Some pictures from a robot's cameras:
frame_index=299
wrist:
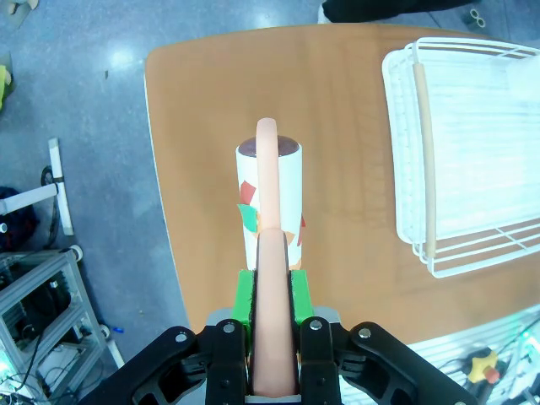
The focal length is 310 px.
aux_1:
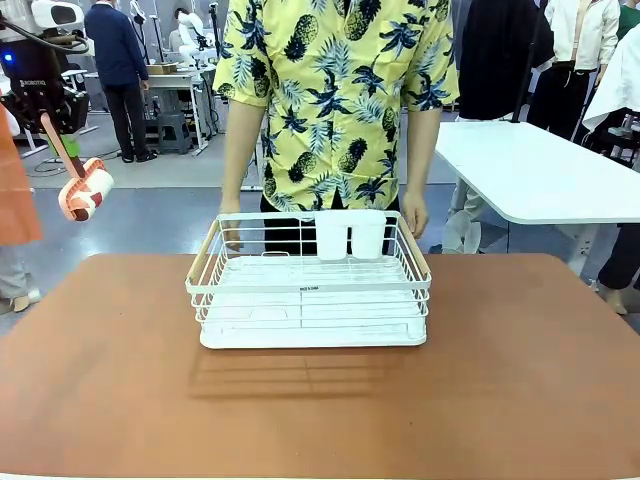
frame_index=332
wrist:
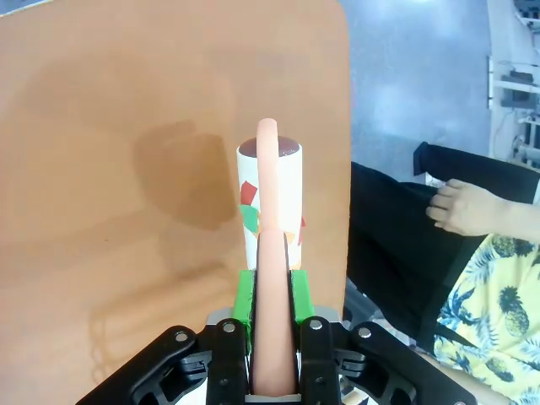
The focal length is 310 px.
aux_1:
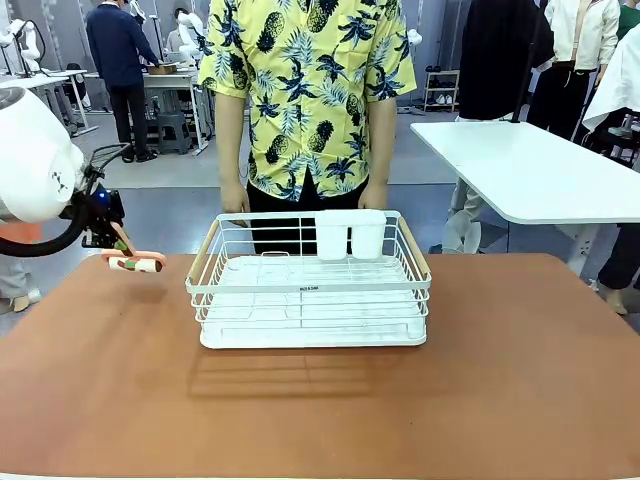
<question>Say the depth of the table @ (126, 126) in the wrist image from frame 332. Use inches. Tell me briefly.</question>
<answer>7.9 in from the camera.</answer>
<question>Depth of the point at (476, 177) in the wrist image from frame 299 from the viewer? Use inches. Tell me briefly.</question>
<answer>17.8 in, roughly.</answer>
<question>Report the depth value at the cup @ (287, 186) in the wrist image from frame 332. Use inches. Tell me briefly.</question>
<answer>Its depth is about 6.9 in.</answer>
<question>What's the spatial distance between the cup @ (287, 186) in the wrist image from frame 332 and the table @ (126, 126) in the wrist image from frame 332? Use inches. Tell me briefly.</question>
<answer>Looks like 4.9 in.</answer>
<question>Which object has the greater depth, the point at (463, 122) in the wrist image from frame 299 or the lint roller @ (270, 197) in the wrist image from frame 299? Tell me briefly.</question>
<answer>Farther: the point at (463, 122) in the wrist image from frame 299</answer>
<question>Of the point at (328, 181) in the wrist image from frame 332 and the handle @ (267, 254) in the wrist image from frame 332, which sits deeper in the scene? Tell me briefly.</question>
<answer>The point at (328, 181) in the wrist image from frame 332, I'd say.</answer>
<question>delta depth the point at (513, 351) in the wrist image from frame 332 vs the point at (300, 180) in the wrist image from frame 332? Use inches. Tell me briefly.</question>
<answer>The point at (513, 351) in the wrist image from frame 332 is farther by 8.3 in.</answer>
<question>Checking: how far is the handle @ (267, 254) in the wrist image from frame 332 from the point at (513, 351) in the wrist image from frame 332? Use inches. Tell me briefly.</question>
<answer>It's about 22.9 in.</answer>
